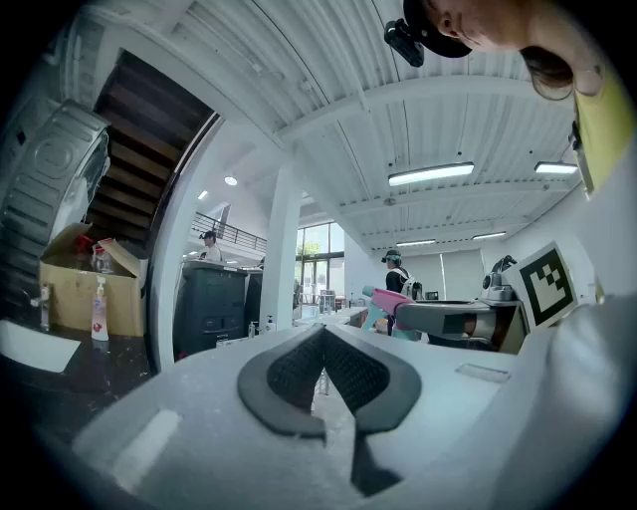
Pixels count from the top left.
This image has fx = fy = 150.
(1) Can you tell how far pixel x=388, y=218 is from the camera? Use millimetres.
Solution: It's about 3516 millimetres away.
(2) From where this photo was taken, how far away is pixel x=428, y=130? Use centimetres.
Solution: Roughly 124.3 centimetres from the viewpoint.
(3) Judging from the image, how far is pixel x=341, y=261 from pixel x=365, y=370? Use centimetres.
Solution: 620.3 centimetres
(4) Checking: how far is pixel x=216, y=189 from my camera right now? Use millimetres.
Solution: Roughly 5638 millimetres from the viewpoint.
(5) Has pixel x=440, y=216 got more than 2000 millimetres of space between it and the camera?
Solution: yes
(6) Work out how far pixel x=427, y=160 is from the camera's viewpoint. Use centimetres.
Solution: Roughly 167.7 centimetres.
